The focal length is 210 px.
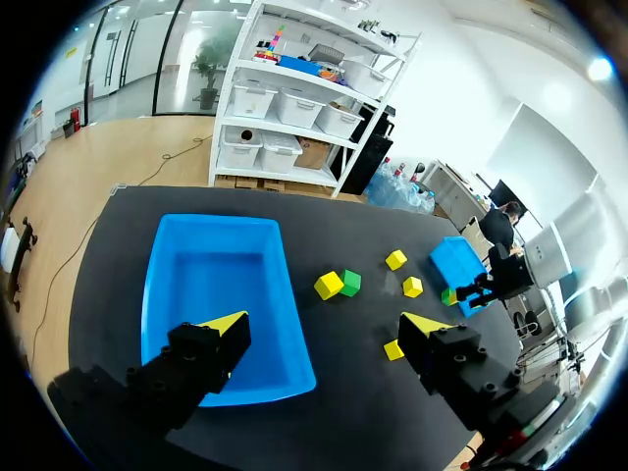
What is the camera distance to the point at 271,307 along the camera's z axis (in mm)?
269

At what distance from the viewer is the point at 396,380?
10.36 inches

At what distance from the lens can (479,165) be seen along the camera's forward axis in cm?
267.2

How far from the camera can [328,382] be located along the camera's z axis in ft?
0.760

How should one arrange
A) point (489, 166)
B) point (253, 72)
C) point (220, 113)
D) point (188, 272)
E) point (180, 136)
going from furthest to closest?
point (489, 166) → point (180, 136) → point (253, 72) → point (220, 113) → point (188, 272)

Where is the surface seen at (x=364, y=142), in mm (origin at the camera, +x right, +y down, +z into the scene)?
(333, -794, 1536)

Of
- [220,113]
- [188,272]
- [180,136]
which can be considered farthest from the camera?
[180,136]

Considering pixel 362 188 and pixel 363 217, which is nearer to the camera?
pixel 363 217

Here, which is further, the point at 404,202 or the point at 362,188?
the point at 362,188

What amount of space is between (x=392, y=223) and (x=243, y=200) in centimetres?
40.0

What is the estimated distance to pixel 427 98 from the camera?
5.815 ft

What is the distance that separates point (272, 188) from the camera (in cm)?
161.6

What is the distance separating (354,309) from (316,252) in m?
0.124

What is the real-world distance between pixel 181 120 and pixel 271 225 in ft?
8.962

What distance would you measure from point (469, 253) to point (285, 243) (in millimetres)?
578

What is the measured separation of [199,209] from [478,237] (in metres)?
1.918

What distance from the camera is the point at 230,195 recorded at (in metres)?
0.384

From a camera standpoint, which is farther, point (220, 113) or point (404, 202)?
point (404, 202)

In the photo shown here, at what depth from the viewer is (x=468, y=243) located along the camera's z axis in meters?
0.557

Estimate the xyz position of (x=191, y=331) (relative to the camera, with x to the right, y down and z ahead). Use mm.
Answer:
(-58, 40, 70)

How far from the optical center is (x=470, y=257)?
550 mm

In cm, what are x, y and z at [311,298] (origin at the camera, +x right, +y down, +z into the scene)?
(-1.9, 9.1, 31.3)

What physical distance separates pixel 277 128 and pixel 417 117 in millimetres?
1751
